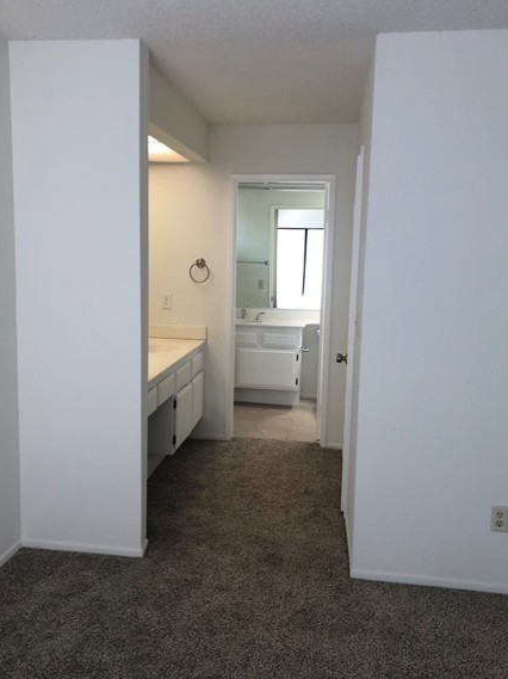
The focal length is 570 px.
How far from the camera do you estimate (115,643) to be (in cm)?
217

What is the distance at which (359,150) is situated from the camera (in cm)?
351

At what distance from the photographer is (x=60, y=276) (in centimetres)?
263

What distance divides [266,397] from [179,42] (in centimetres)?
373

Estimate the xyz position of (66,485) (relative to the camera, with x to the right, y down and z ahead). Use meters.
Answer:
(-0.91, 0.71, 2.78)

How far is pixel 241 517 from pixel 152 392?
87 centimetres

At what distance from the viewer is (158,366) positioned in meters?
3.36

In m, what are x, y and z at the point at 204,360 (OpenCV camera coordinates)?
(-0.38, 0.17, 4.43)

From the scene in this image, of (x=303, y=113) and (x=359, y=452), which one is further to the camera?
(x=303, y=113)

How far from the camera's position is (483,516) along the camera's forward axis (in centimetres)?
255

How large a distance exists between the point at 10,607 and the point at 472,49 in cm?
294

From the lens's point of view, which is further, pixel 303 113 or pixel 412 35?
pixel 303 113

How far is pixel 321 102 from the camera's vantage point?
3.38 meters

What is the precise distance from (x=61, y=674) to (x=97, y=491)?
2.89 ft

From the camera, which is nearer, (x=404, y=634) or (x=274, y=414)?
(x=404, y=634)

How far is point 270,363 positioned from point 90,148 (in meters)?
3.19

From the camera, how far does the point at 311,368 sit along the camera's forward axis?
580cm

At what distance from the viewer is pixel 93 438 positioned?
8.97 ft

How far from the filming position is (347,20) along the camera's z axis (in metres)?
2.17

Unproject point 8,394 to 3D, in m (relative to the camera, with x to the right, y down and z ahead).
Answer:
(-1.14, 0.26, 2.65)

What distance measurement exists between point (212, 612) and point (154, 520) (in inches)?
34.5

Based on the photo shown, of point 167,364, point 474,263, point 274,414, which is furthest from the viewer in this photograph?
point 274,414

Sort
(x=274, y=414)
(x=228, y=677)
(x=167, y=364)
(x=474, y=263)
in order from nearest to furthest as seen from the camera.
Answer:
(x=228, y=677), (x=474, y=263), (x=167, y=364), (x=274, y=414)
